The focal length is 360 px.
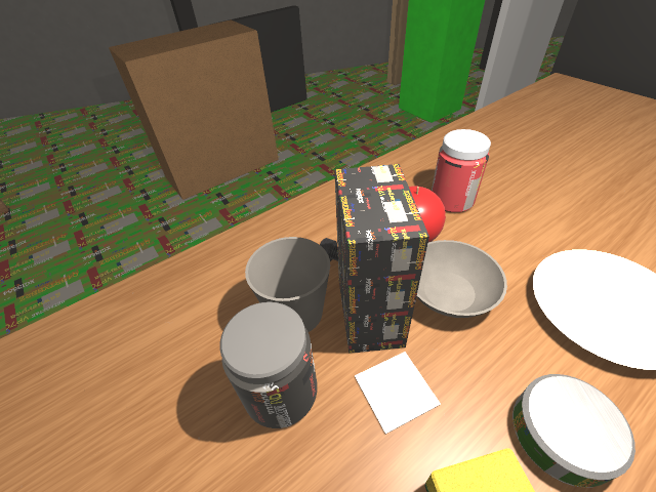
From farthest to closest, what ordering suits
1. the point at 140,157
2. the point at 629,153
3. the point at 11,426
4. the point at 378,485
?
1. the point at 140,157
2. the point at 629,153
3. the point at 11,426
4. the point at 378,485

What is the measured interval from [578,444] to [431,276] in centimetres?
22.1

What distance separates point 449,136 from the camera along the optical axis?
19.75 inches

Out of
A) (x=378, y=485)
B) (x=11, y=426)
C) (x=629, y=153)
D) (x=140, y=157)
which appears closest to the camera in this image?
(x=378, y=485)

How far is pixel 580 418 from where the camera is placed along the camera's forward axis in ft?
0.995

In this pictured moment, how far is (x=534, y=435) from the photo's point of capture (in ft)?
0.980

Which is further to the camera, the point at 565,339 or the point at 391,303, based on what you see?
the point at 565,339

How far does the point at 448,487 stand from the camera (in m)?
0.271

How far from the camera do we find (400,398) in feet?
1.164

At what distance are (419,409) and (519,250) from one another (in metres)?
0.271

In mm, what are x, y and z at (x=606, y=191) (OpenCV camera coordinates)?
(444, -88, 570)

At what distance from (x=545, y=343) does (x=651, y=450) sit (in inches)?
4.54

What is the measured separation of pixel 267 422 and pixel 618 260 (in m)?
0.458

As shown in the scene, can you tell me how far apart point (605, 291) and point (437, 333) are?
0.709ft

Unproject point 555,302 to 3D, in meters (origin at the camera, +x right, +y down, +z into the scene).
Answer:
(0.265, 0.066, 0.416)

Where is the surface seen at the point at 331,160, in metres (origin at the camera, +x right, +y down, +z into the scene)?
(0.023, -0.540, 2.252)

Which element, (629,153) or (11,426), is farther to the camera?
(629,153)

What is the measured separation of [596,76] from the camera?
0.851 meters

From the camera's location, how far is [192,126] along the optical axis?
1.831 metres

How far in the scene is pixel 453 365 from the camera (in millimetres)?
378

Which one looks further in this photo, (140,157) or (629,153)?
(140,157)

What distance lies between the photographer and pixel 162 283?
18.81 inches

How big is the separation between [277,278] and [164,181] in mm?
2023
